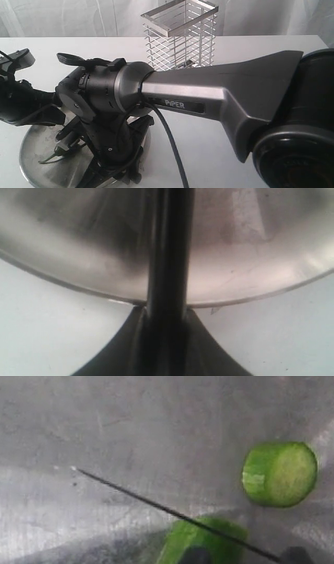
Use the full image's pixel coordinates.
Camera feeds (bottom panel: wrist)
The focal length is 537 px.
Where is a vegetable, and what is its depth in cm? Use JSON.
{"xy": [279, 473], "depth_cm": 17.7}
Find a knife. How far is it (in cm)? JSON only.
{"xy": [165, 508], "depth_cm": 17.1}
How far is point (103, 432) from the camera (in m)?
0.165
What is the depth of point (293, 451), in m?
0.180
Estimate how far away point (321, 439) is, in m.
0.201
